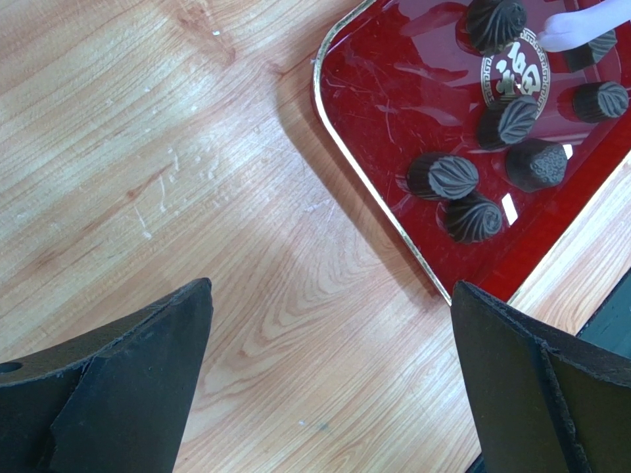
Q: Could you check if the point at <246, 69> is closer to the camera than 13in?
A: yes
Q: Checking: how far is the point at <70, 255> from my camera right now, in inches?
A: 6.2in
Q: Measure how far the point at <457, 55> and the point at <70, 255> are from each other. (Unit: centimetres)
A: 19.7cm
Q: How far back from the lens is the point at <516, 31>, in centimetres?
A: 21.1cm
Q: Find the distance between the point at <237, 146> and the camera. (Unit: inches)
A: 6.9in
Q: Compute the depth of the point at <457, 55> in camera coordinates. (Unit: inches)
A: 8.4in
